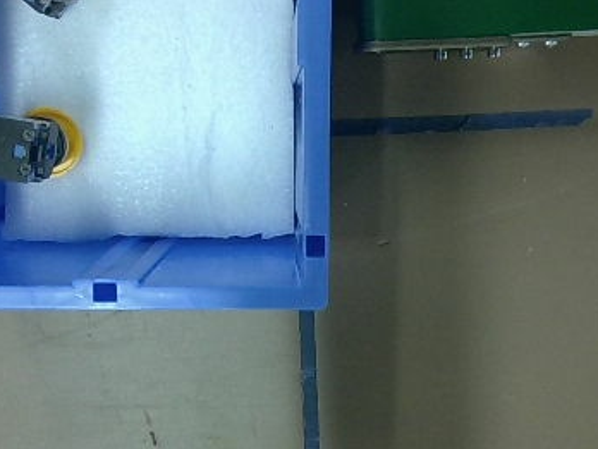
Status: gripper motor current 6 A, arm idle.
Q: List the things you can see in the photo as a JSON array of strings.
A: ["blue plastic bin", "white foam lining", "yellow ring-shaped object", "gripper parts", "green object with metal screws along its edge", "dark tape strips", "brown surface"]
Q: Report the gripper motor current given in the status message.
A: The gripper motor current is 6 A.
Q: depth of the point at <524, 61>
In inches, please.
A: About 19.6 inches
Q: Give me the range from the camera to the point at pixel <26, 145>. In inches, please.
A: About 15.2 inches
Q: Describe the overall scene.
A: A blue plastic bin lined with white foam sits on a brown surface marked with strips of dark tape. Gripper parts reach in from the left, with a round yellow object beside one of them. Part of a green object with metal screws along its edge is visible at the top right.
